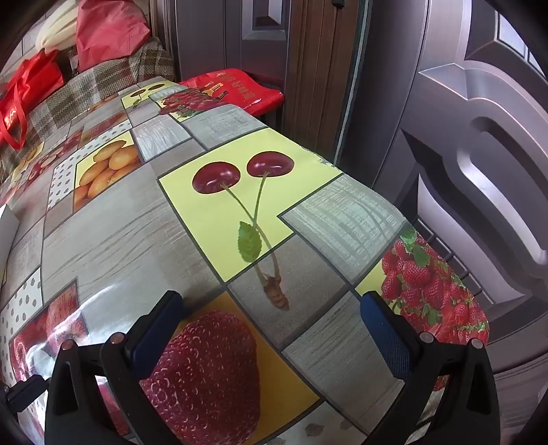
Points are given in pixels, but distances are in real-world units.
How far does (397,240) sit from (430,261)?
3.1 centimetres

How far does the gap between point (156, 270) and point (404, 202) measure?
456mm

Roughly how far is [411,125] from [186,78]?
27.51 inches

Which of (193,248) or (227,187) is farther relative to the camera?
(227,187)

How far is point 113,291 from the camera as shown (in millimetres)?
107

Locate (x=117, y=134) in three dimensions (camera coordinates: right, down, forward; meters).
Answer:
(-0.229, -0.146, 0.228)

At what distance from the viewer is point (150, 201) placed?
152mm

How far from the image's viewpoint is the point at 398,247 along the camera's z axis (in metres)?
0.126

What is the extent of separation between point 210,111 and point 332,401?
0.306 m

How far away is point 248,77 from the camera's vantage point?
537 millimetres

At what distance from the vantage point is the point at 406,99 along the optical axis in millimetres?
255

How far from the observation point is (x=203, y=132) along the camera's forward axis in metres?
0.205

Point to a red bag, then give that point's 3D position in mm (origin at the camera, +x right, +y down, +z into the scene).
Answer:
[236,89], at (-104, -426, 522)

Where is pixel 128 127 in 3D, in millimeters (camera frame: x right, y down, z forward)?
(-214, -156, 235)

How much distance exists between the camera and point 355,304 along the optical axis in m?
0.107

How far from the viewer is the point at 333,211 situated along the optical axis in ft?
0.468

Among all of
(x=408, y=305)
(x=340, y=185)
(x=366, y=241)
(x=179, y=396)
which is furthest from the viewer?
(x=340, y=185)

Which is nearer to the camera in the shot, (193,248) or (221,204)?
(193,248)
